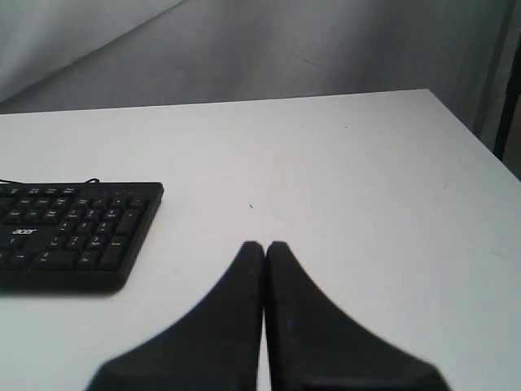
[INFO] side offset the keyboard at x=73, y=236: left 15.8 centimeters
[INFO] the keyboard at x=73, y=236 camera distance: 34.5 centimeters
